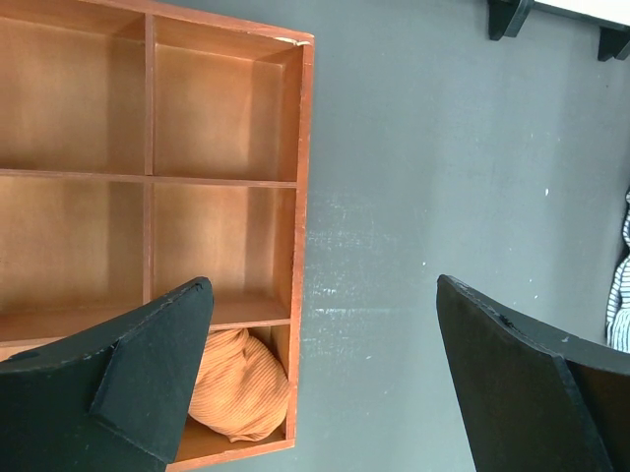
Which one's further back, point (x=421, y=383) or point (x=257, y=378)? Comparing point (x=421, y=383) with point (x=257, y=378), the object at greater depth is point (x=421, y=383).
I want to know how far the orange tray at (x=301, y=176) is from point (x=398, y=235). distance from the orange tray at (x=301, y=176) to point (x=398, y=235) is roughly 12.2cm
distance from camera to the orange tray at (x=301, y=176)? The distance from the camera to the orange tray at (x=301, y=176) is 23.1cm.
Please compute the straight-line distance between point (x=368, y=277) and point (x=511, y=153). Going straight from point (x=368, y=277) to point (x=511, y=153) covers 18.1cm.
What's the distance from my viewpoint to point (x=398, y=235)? The camera sees point (x=398, y=235) at a depth of 32.0cm.
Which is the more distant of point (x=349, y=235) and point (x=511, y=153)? Of point (x=349, y=235) and point (x=511, y=153), the one with the larger depth is point (x=511, y=153).
